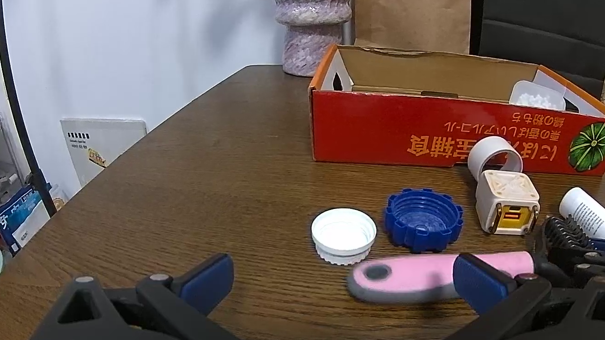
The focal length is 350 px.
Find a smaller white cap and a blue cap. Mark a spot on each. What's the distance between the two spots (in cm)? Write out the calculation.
Smaller white cap: pixel (344, 235), depth ≈ 21.5 cm
Blue cap: pixel (424, 220), depth ≈ 23.1 cm
Offset in the image plane ≈ 5.5 cm
Depth offset = 23.1 − 21.5 = 1.6 cm
Distance = √(offset in the image plane² + depth offset²) = √(5.5² + 1.6²) = 5.7 cm
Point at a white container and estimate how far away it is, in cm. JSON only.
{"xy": [593, 218], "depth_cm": 21.5}
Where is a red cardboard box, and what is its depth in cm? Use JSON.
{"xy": [380, 105], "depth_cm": 28.9}
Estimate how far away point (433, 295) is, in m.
0.179
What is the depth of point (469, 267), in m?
0.124
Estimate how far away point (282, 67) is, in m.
0.608
